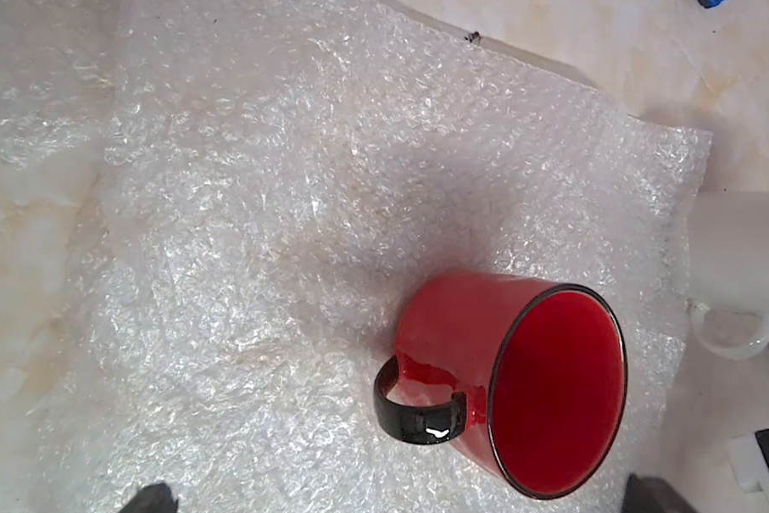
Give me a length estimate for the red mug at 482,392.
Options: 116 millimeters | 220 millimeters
116 millimeters
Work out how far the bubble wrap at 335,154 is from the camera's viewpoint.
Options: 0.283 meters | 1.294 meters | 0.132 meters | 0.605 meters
0.283 meters
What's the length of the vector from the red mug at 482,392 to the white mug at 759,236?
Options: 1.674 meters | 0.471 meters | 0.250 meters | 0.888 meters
0.250 meters
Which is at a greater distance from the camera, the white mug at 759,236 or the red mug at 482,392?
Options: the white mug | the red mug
the white mug
